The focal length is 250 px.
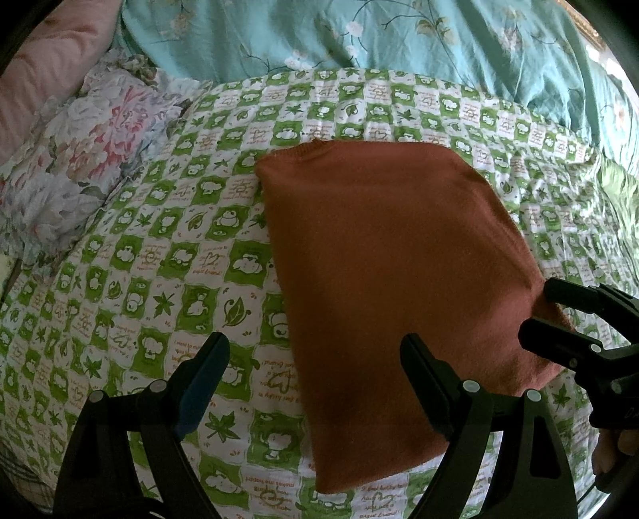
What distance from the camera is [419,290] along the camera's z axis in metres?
0.150

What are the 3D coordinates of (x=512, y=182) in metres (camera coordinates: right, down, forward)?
(0.293, -0.126, 0.259)

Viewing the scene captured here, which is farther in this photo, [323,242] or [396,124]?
[396,124]

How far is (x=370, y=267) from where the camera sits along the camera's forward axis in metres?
0.158

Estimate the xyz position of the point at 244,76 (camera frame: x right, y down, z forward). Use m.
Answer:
(-0.125, -0.339, 0.328)

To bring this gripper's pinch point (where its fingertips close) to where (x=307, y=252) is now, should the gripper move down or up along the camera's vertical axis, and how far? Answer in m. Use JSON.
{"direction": "up", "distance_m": 0.045}

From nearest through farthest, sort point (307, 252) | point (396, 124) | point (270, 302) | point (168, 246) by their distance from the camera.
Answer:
point (307, 252) < point (270, 302) < point (168, 246) < point (396, 124)

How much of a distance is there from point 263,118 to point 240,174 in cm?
10.2

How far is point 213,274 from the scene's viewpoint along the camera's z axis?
211 mm

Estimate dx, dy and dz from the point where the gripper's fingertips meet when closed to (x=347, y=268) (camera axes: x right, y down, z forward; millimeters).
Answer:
(21, -34, 28)

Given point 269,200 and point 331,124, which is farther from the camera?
point 331,124

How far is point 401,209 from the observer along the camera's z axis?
186mm

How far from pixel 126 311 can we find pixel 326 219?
0.701 ft

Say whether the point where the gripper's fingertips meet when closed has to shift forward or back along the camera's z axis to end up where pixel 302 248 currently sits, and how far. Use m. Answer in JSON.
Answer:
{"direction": "forward", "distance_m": 0.038}

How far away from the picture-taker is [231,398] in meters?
0.158

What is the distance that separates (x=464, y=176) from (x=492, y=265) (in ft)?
0.378

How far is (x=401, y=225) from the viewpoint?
0.578ft

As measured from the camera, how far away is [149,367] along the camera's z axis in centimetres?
16.7

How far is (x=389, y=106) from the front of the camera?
290mm

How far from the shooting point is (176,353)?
0.573 feet

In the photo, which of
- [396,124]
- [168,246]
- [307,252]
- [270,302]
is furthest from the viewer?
[396,124]

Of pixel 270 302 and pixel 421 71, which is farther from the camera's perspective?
pixel 421 71

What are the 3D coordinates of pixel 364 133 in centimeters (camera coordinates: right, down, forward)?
(6.3, -17.0, 27.6)

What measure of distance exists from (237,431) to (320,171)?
0.789 feet

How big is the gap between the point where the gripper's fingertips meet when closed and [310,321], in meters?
0.016

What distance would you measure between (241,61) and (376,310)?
1.437 feet

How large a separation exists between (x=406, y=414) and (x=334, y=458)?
0.162 feet
